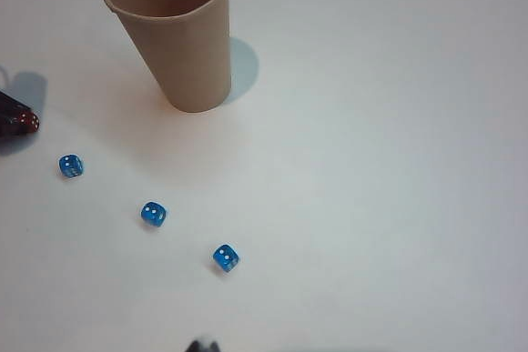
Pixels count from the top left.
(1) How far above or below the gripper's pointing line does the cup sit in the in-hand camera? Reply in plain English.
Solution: That's 1.5cm up, gripper frame.
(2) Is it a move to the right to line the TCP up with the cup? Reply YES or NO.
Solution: NO
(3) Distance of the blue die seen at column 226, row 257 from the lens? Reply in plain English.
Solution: I'd estimate 24.1cm.
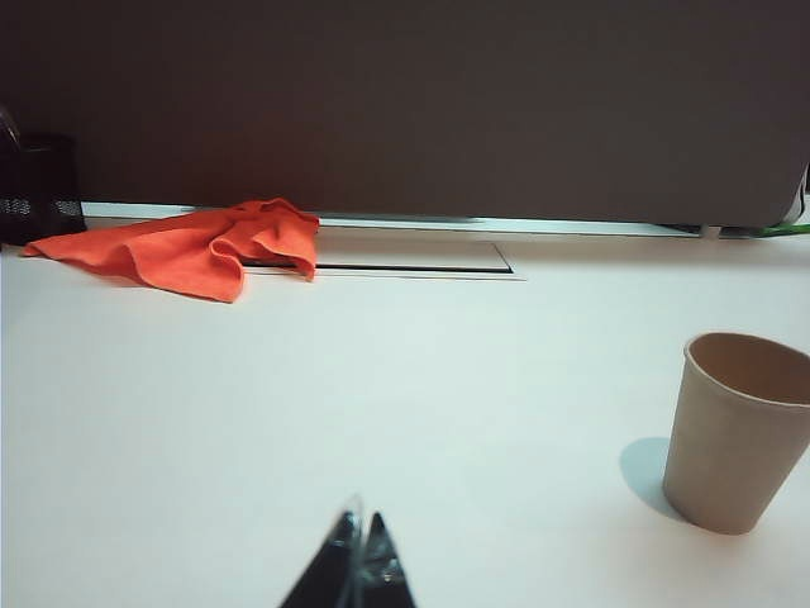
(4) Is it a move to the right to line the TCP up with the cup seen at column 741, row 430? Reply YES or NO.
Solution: YES
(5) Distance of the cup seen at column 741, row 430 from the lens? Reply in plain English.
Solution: I'd estimate 28.4cm.
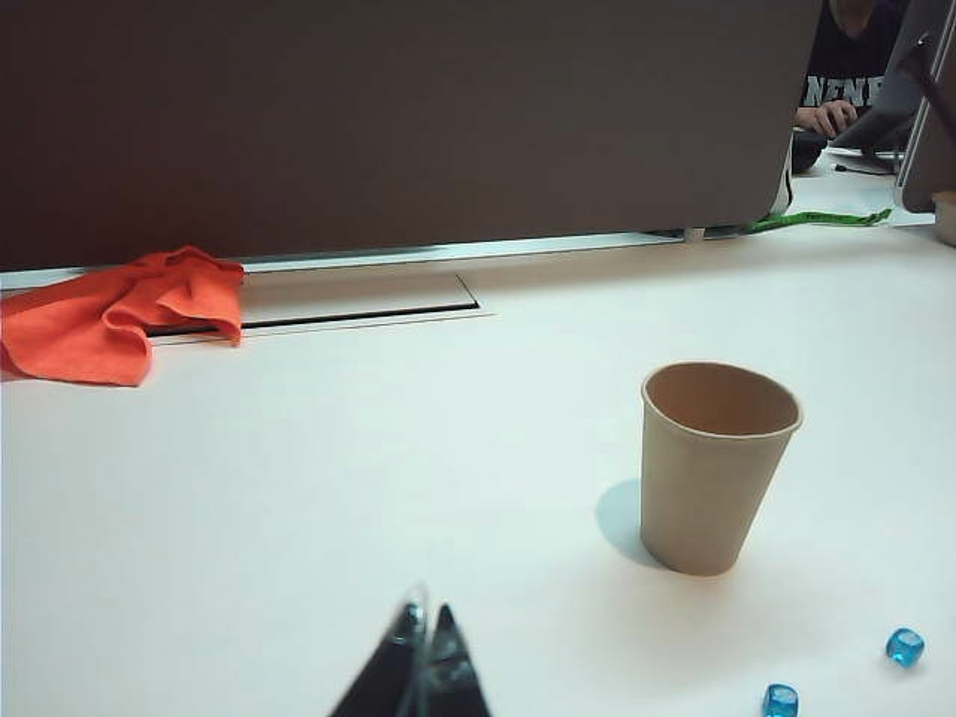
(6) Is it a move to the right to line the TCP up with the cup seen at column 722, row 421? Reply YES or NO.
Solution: YES
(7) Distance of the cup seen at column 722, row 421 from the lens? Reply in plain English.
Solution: I'd estimate 37.0cm.
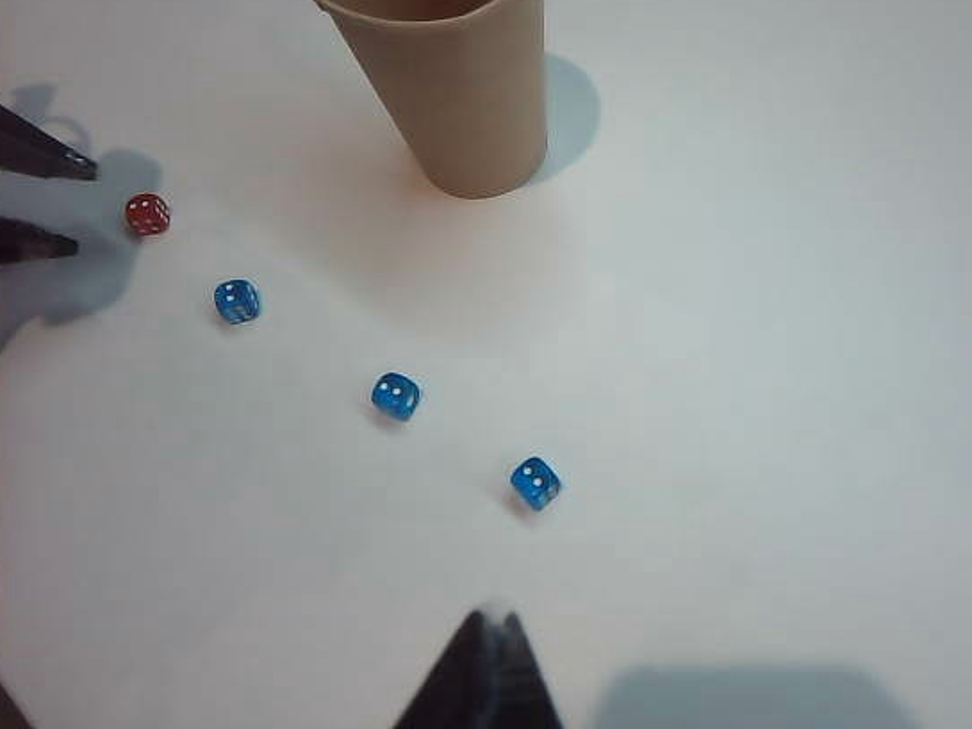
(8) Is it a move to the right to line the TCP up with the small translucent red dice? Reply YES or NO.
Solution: NO
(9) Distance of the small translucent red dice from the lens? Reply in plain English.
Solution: I'd estimate 31.5cm.
